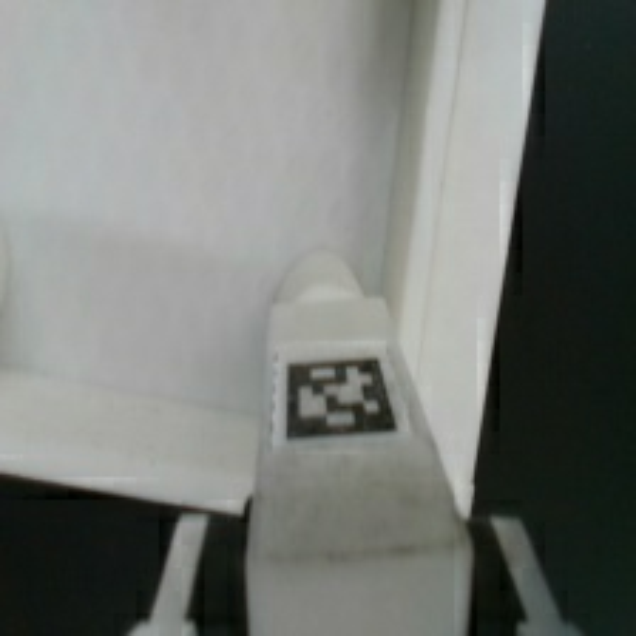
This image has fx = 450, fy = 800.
[request] camera to pixel (97, 447) distance pls
Use a full sentence.
[reply] The camera is separated from pixel (97, 447) by 12.7 cm.
[request] Pixel (563, 566) and pixel (492, 327): which is further from the camera? Use a full sentence.
[reply] For pixel (563, 566) versus pixel (492, 327), the deeper object is pixel (563, 566).
[request] How far does pixel (481, 381) lie from the point of view of this shot? Use a full sentence.
[reply] Seen from the camera, pixel (481, 381) lies at a depth of 13.1 cm.
[request] Can you tell how far pixel (35, 248) is from the camera? Use a full sentence.
[reply] The scene depth at pixel (35, 248) is 14.0 cm.
[request] Is pixel (549, 55) less than 5.8 cm from the camera? Reply YES or NO.
[reply] NO
